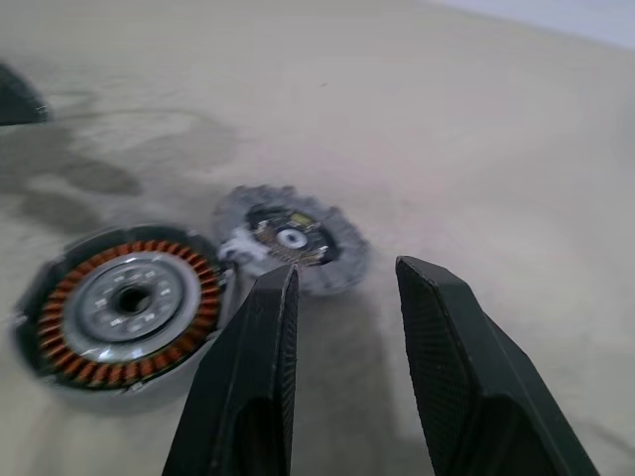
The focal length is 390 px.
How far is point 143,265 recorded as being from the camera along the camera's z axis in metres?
0.15

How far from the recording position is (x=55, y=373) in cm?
13.1

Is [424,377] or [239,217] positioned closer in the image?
[424,377]

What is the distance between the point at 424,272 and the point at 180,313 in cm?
9.7

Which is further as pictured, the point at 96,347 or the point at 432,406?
the point at 96,347

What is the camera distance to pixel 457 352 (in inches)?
2.54

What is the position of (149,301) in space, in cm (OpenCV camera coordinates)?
(-6.2, 2.4, 14.6)

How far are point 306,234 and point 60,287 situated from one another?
0.11 m

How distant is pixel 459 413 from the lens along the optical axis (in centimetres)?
6.4

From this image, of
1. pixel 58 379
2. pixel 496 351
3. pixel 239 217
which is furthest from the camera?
pixel 239 217

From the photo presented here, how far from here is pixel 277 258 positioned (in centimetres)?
16.7

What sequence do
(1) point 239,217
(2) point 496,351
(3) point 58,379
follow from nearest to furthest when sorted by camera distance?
(2) point 496,351, (3) point 58,379, (1) point 239,217

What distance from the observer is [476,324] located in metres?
0.07

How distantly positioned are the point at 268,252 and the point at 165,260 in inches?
1.66

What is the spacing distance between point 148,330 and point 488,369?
116 mm

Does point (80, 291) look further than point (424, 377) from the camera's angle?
Yes

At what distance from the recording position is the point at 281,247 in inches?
7.16

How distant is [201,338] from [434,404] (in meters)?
0.09

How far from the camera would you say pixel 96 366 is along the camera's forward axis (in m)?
0.13

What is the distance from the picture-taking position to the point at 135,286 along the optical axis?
0.490ft

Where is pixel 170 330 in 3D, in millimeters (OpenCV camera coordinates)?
(-51, 33, 140)

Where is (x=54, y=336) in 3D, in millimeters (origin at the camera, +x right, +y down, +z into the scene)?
(-92, 35, 136)
